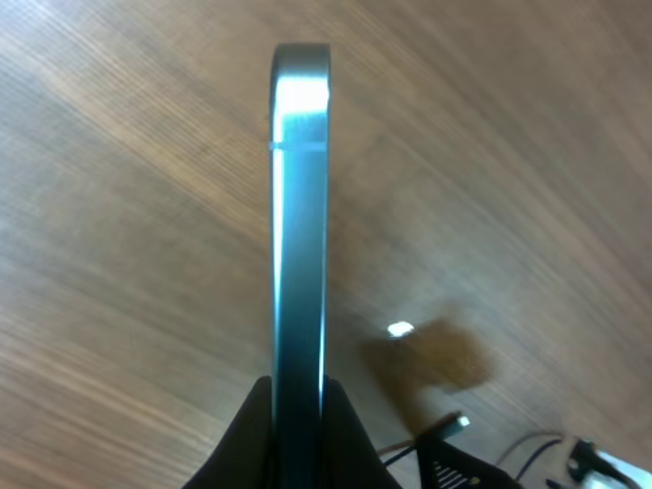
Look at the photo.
Between pixel (444, 197) and pixel (648, 439), the lens is nearest to pixel (444, 197).
Relative to the camera, pixel (400, 406) sits at a depth of 13.8in.
Given pixel (507, 371) and pixel (613, 42), the farther one from the lens is pixel (507, 371).
